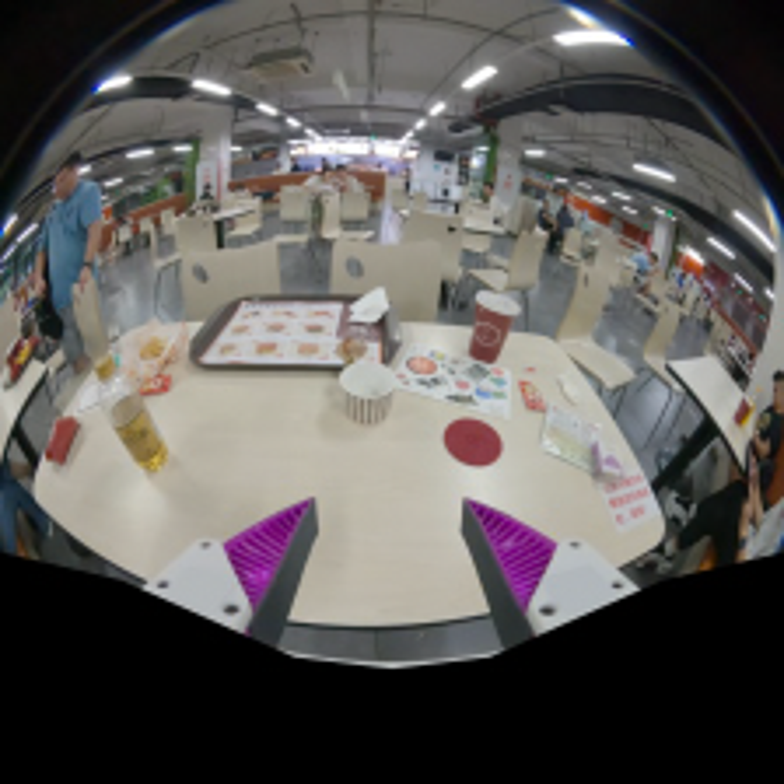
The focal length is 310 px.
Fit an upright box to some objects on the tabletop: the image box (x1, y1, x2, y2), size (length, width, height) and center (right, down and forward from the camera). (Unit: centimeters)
1. striped paper cup: [340, 360, 396, 424], [7.6, 6.9, 6.2], [-3.5, 0.5, 43.4] cm

